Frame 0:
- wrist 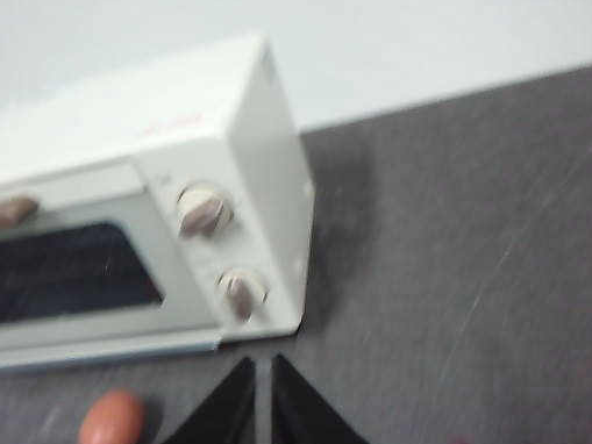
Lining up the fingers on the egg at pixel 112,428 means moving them 4.2 inches to the left and 7.4 inches down.
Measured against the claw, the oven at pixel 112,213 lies left.
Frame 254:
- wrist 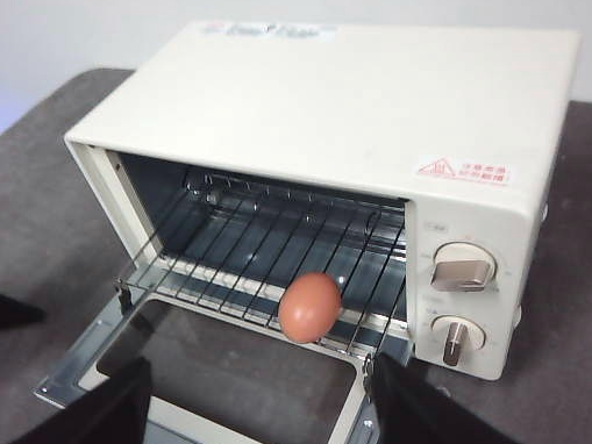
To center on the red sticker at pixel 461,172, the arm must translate right.
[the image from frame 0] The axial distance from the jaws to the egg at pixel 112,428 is 7.9 inches.
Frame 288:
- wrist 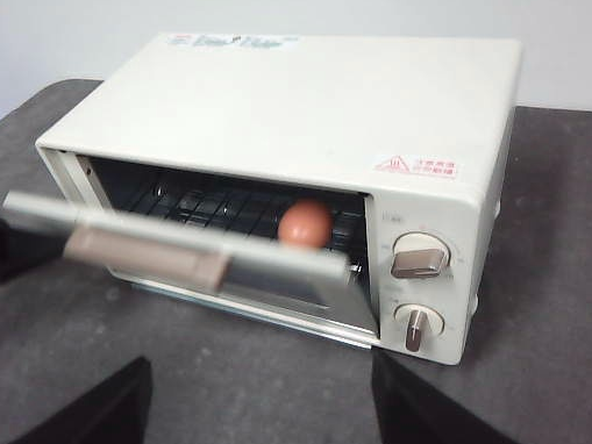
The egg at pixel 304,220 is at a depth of 18.0 inches.
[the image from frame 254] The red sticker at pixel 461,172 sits 12.3 inches from the camera.
